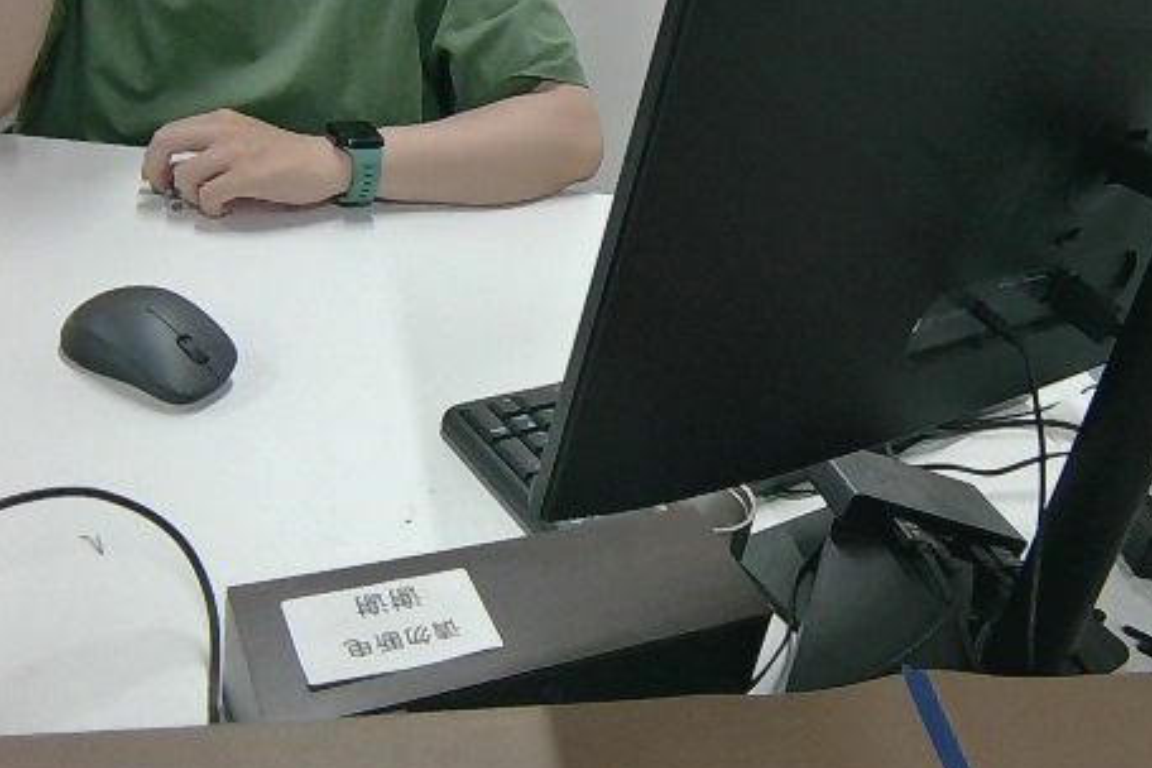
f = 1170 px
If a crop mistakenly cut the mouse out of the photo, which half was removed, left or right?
left
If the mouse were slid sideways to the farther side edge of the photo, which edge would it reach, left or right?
right
